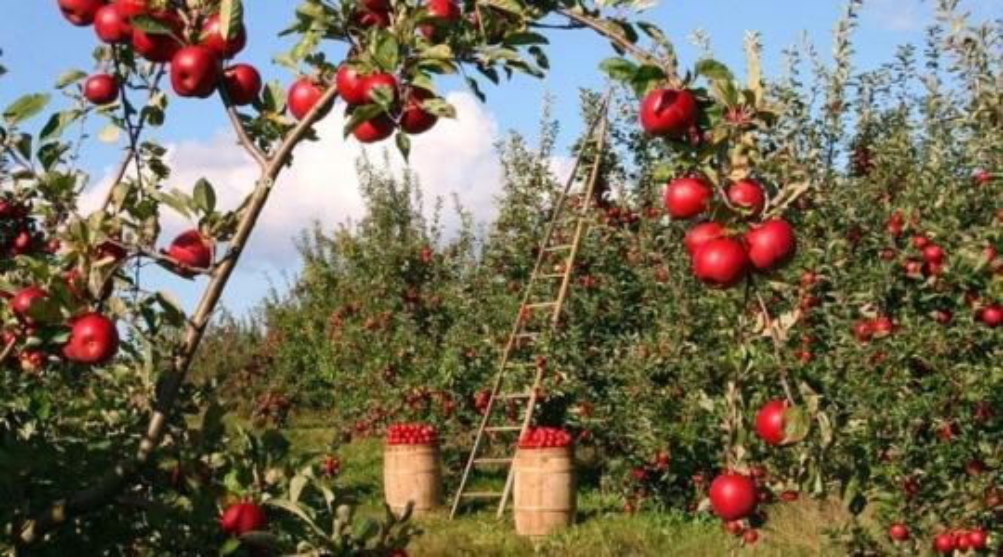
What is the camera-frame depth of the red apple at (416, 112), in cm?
172.9
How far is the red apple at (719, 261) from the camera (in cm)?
159.6
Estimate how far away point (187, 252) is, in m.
1.790
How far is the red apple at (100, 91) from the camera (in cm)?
204.3
